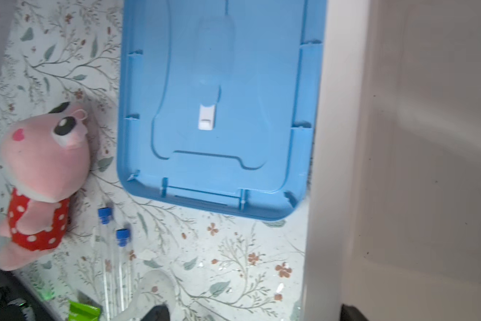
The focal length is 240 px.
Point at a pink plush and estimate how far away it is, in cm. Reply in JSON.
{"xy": [44, 148], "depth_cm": 28.0}
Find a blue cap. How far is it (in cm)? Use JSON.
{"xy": [102, 212], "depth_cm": 33.2}
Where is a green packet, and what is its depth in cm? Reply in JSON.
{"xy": [83, 315], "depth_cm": 34.8}
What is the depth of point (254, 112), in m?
0.261
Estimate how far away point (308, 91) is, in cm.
24.1
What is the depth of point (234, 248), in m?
0.282
